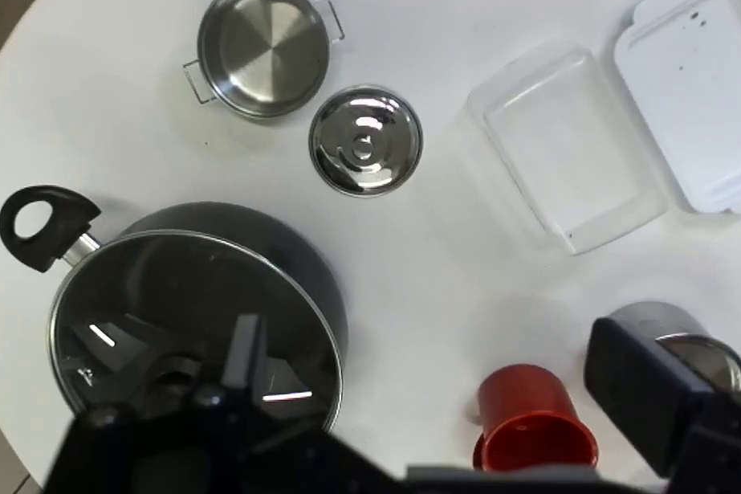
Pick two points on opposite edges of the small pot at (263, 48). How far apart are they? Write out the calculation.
Real size ~ 10.3 cm
Edges: (198, 30), (326, 68)
Size in the image = sqrt((326 - 198)**2 + (68 - 30)**2) = 134 px
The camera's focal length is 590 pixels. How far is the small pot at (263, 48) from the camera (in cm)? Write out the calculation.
Distance from the camera = focal length * real size / size in the image = 590 * 10.3 / 134 = 45.4 cm
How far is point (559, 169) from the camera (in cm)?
47.4
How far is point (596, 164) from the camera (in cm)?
46.8
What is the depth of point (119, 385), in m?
0.572
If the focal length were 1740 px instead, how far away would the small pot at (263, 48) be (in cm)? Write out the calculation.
Distance from the camera = focal length * real size / size in the image = 1740 * 10.3 / 134 = 133.7 cm
